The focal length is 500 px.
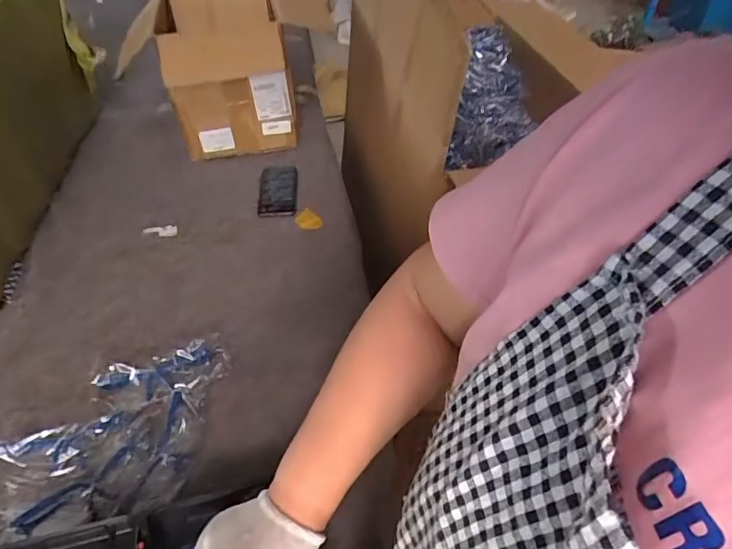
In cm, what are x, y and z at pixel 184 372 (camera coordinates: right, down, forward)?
(-25.3, 13.7, 69.9)

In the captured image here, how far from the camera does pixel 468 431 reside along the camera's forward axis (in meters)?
0.258

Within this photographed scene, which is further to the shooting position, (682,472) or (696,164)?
(696,164)

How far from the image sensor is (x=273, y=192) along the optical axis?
1.056m

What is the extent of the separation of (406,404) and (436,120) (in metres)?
1.181

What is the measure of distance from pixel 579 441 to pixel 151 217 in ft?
3.228

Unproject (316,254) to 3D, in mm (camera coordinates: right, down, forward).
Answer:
(-92, -37, 932)

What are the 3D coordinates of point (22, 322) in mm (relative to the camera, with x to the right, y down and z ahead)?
(-550, 78, 802)

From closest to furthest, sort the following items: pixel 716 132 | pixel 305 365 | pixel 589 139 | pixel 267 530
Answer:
pixel 716 132
pixel 589 139
pixel 267 530
pixel 305 365

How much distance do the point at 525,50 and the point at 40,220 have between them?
3.466 feet

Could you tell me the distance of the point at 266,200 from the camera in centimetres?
104.3

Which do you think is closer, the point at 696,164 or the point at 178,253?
the point at 696,164

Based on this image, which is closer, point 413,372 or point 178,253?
point 413,372

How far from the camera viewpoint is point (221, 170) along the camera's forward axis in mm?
1143

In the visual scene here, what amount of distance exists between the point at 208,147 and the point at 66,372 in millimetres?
639

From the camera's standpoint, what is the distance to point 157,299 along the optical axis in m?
0.853

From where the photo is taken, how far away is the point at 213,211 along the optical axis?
1053mm

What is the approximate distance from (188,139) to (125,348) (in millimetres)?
661

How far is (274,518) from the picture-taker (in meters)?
0.391

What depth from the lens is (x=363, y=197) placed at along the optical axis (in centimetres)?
162.5

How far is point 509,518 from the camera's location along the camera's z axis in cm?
21.9

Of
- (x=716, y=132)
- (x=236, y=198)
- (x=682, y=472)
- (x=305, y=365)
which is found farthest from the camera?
(x=236, y=198)

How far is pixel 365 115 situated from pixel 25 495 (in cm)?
104.8
